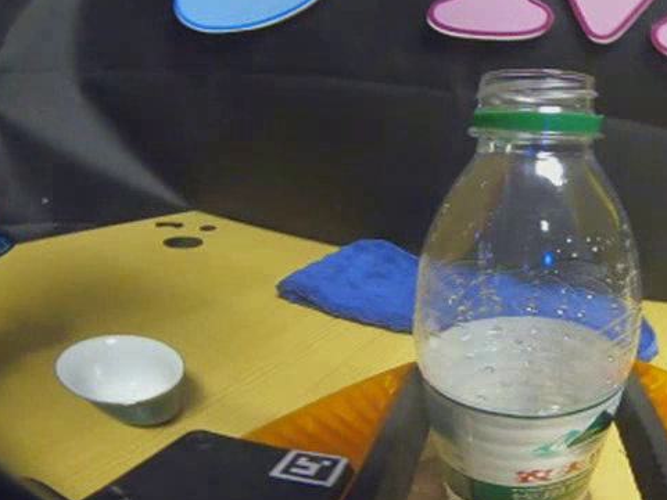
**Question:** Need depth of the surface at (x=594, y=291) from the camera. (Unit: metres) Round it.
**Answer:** I'd say 0.09 m.

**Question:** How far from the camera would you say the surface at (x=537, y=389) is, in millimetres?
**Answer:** That's 99 mm.

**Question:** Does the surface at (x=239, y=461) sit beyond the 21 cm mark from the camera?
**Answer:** no

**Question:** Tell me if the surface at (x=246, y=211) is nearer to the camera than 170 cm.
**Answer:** yes

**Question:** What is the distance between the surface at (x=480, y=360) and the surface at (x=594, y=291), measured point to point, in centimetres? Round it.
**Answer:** Straight line: 3 cm.

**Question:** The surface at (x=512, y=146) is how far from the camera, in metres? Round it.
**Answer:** About 0.10 m from the camera.

